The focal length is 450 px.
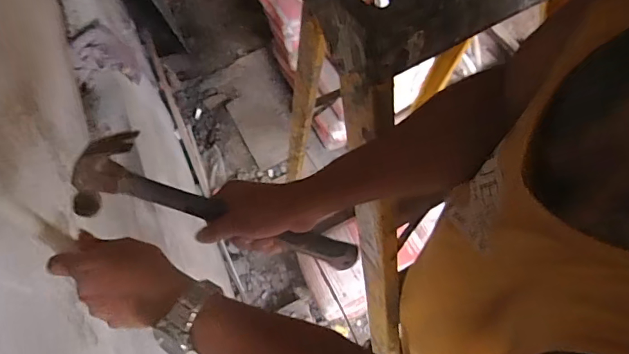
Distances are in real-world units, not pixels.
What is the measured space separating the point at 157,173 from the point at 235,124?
22.13 inches

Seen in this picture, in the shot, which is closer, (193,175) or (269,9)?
(269,9)

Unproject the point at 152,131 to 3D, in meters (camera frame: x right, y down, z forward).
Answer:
(-0.951, -0.267, 2.663)

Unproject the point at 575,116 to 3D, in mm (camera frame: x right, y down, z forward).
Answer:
(157, -37, 273)

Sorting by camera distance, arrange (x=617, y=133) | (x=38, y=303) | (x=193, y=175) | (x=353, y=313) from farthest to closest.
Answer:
1. (x=193, y=175)
2. (x=353, y=313)
3. (x=38, y=303)
4. (x=617, y=133)

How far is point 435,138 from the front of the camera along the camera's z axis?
1.525ft

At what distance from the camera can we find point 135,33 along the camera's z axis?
241.3 cm

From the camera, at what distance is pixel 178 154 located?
2.68 meters

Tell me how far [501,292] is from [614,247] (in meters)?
0.10

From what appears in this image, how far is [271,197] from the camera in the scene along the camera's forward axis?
48.6 centimetres

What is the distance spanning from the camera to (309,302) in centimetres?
220.2

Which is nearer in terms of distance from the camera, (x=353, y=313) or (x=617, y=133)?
(x=617, y=133)

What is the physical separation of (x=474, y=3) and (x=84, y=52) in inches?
64.13

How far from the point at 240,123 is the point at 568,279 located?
8.809 ft

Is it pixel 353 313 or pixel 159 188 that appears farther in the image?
pixel 353 313

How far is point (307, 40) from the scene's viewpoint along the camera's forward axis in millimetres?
592

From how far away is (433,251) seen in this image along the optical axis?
0.48 m

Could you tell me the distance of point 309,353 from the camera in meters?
0.36

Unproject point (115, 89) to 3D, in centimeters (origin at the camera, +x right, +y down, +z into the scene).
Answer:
(-101.8, -44.9, 231.5)

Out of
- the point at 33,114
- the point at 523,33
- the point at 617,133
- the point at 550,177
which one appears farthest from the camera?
the point at 33,114

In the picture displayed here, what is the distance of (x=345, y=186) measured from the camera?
0.48 m

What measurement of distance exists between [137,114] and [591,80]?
2.60 m
